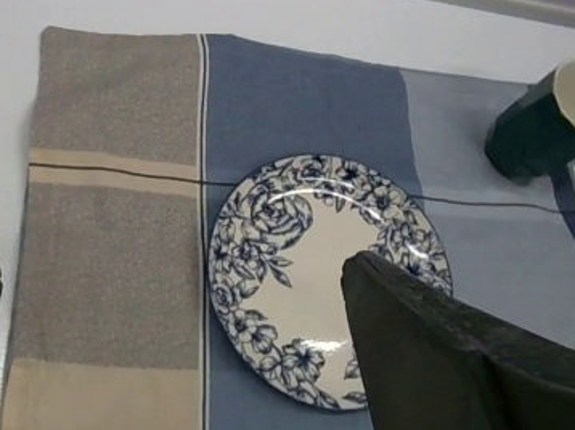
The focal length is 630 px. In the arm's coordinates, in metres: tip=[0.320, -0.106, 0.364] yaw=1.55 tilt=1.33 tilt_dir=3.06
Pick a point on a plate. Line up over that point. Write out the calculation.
Plate: pixel (289, 227)
Going straight down, the gripper lands at: (78, 412)
Gap right in the picture ≈ 0.165 m
Gap up in the picture ≈ 0.151 m
Picture right, in the arm's axes = (cos(yaw), sin(yaw)) = (cos(1.55), sin(1.55)) = (0.021, 1.000)
Picture up, in the arm's axes = (-sin(yaw), cos(yaw)) = (-1.000, 0.021)
Move = gap right · picture right + gap up · picture up = 0.165 · (0.021, 1.000) + 0.151 · (-1.000, 0.021) = (-0.148, 0.168) m
New position = tip + move = (0.320, -0.106) + (-0.148, 0.168) = (0.172, 0.062) m
Distance to move = √((-0.148)² + 0.168²) = 0.224 m
Lined up before moving (within 0.02 m)? 0.224 ≥ 0.02, so no
